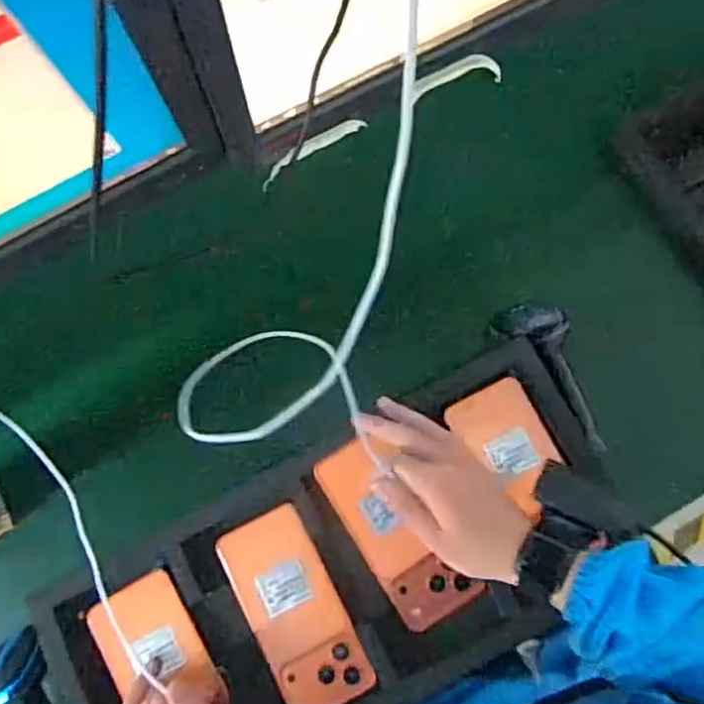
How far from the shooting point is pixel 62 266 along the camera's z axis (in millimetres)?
532

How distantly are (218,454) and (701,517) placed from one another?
115.6 centimetres

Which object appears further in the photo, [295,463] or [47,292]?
[295,463]

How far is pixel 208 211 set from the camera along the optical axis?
0.56 meters

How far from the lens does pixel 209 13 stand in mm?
236

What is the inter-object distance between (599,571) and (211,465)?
0.32 metres

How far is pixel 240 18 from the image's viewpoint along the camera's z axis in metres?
0.25

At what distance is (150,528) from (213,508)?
2.19 inches

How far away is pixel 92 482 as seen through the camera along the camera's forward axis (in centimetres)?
57.6

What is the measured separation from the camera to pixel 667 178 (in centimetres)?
78.4

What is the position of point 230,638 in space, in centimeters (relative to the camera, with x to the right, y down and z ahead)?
(-10.4, 23.8, 58.8)

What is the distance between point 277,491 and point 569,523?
0.24 meters

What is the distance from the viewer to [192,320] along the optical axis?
592 mm

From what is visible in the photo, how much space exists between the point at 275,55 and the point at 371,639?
0.47 meters

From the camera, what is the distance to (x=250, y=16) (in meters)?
0.25

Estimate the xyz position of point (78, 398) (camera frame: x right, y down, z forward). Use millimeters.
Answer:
(-230, 37, 566)

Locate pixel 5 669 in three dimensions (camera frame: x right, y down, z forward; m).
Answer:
(-0.325, 0.293, 0.646)

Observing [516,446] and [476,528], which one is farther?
[516,446]

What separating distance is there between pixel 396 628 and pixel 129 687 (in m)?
0.23

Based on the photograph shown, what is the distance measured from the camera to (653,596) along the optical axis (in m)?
0.45

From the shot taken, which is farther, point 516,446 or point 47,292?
point 516,446
